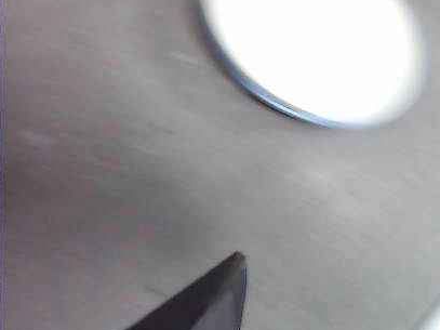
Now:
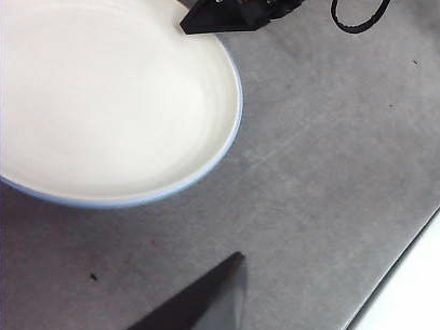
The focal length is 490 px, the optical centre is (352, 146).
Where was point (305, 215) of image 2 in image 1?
[367, 242]
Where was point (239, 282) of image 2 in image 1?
on the gripper
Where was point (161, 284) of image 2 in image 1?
hidden
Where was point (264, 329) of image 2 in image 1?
out of view
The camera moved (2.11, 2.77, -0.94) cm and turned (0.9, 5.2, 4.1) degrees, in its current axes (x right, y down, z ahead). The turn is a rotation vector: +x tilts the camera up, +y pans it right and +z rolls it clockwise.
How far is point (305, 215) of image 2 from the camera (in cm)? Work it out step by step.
Same point in image 1: (367, 242)
Lens distortion: small
Without the rotation = (367, 242) rotated by (-0.9, -5.2, -4.1) degrees = (330, 250)
Shift in y = 250 − 215 = 35 px
Pixels from centre = 250 − 146 = 104 px
Depth = (focal length × move down − pixels from centre × move ahead) ÷ shift = (490 × 2.77 − 104 × (-0.94)) ÷ 35 = (1357.3 − (-97.76)) ÷ 35 = 1455.06 ÷ 35 = 41.6 cm
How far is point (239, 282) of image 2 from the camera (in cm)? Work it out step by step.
Same point in image 1: it moves with the camera, so can't triangulate
Depth by eye ≈ 11.5 cm
